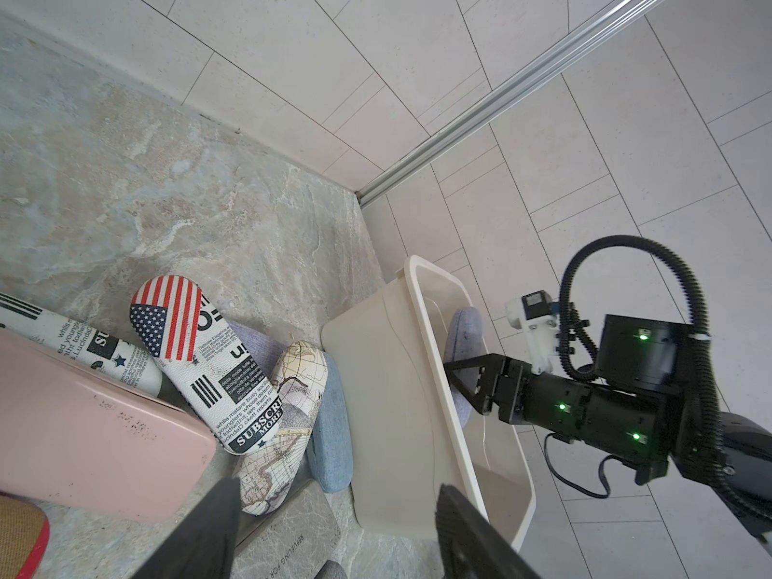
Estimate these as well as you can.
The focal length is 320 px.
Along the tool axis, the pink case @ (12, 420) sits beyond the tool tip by 6.8 cm.
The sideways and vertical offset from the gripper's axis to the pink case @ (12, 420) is 18.0 cm left and 4.5 cm down.
